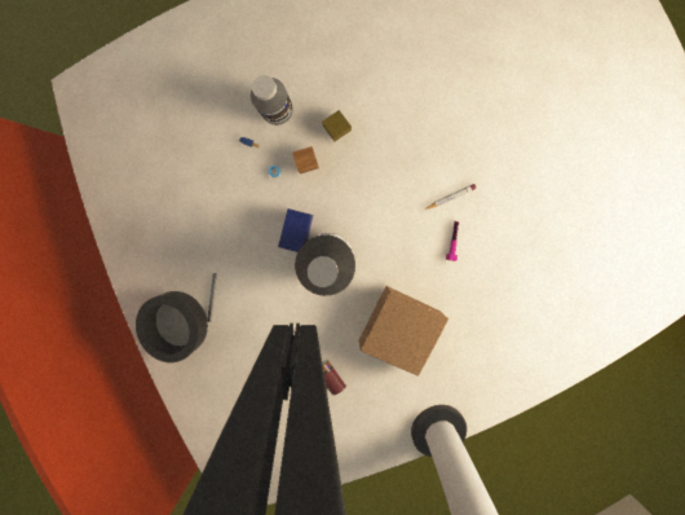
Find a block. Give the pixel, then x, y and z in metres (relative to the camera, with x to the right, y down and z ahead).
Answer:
(295,229), at (-0.064, -0.038, 0.581)

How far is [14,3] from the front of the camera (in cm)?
135.9

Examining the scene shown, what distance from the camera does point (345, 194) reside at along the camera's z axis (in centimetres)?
62.8

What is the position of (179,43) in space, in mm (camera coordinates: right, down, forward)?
(-266, -348, 608)

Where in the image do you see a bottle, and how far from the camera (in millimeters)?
[323,265], 424 millimeters

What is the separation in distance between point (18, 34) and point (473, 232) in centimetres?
206.2

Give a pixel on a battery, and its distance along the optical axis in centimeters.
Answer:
(332, 379), 62.4 centimeters

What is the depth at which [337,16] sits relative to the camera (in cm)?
60.5

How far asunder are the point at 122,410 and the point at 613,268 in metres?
0.952

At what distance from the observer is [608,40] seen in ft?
1.983

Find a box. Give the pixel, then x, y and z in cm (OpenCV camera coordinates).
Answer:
[402, 331], at (8.3, 10.2, 58.4)

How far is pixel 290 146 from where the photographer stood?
0.622 m

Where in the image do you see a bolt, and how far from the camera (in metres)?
(453, 243), 0.621 metres

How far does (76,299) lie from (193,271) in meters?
0.326

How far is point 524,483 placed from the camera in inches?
59.92

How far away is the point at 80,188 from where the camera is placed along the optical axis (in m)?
0.627

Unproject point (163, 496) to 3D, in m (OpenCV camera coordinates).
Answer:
(-0.362, 0.499, 0.745)

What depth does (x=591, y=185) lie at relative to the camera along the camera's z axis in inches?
24.62
